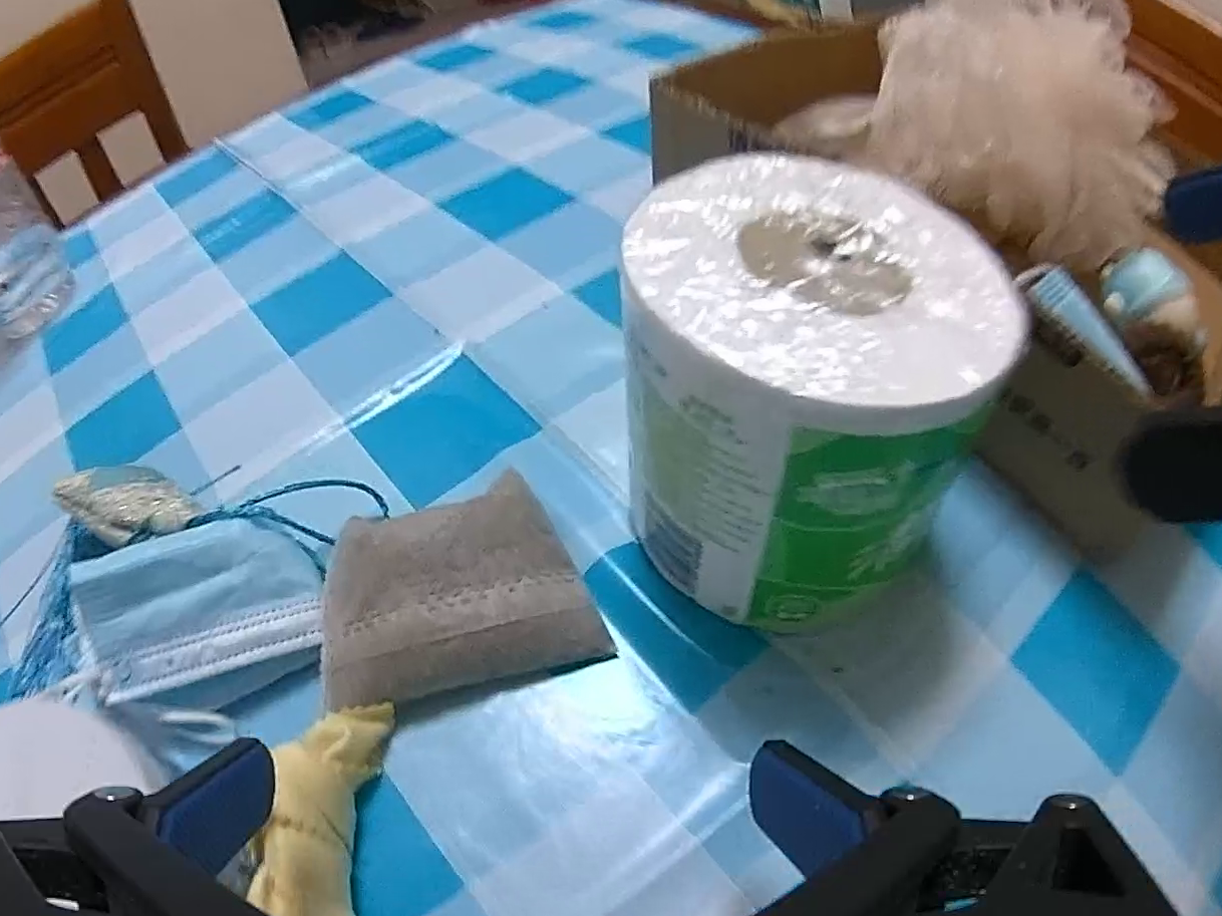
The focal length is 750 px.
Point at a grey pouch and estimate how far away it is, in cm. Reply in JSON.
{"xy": [439, 599], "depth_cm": 21.1}
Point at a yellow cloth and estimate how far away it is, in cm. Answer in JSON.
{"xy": [306, 840], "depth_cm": 17.5}
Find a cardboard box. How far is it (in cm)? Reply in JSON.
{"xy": [1063, 418], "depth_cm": 18.5}
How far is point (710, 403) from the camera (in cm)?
15.1
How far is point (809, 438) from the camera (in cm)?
14.3
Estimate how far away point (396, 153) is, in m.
0.40
